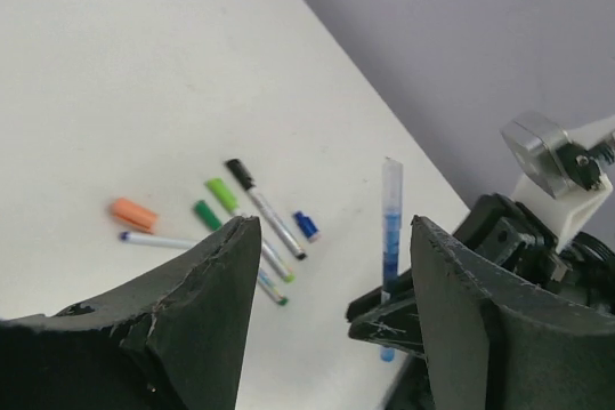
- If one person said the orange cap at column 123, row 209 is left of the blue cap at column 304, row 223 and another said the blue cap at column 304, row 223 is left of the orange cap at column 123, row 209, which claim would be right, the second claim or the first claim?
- The first claim
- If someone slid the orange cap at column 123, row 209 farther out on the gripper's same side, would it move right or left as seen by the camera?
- Left
